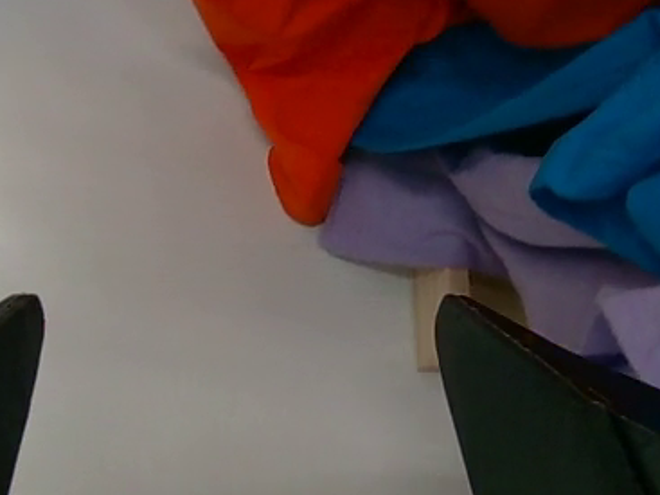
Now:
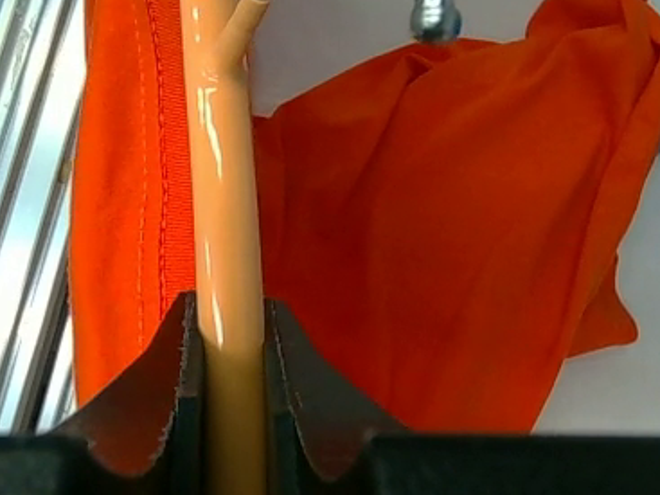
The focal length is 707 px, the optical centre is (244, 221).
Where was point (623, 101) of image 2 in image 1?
[259, 96]
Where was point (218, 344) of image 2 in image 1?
moved
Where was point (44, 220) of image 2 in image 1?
out of view
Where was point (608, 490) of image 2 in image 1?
on the gripper
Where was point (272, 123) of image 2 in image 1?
out of view
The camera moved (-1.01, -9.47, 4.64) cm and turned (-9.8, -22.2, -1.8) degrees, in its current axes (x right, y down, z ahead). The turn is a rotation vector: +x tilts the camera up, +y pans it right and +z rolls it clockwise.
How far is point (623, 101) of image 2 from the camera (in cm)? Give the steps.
Match in image 1: (259, 96)
Lens distortion: small
Corrected for the turn = (259, 96) rotated by (9.8, 22.2, 1.8) degrees = (566, -48)
Shift in y = -48 − 101 = -149 px
Pixels from centre = -48 − 221 = -269 px
Depth = (focal length × move down − pixels from centre × move ahead) / shift = (707 × (-9.47) − (-269) × 4.64) / (-149) = (-6695.29 − (-1248.16)) / (-149) = -5447.13 / (-149) = 36.6 cm
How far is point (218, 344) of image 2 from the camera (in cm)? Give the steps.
Match in image 1: it moved, so can't triangulate
Estimated depth ≈ 11.3 cm
